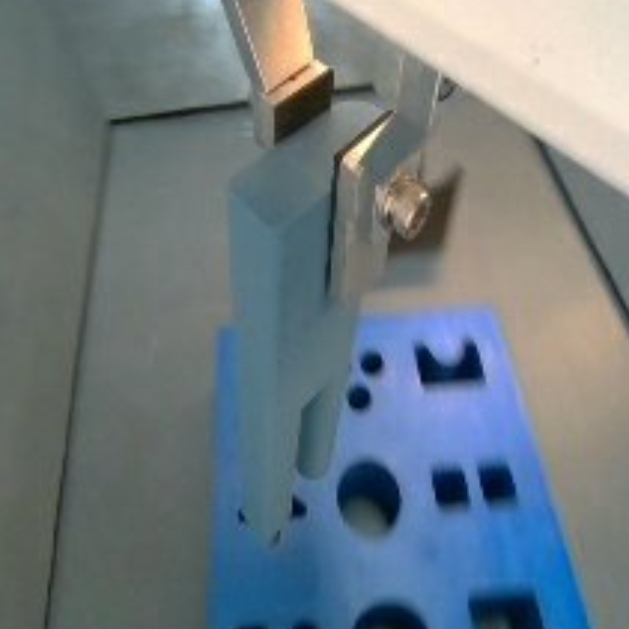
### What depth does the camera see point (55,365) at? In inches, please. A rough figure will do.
About 16 in

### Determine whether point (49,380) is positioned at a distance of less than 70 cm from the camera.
Yes

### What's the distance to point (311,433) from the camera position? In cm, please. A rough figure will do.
About 23 cm

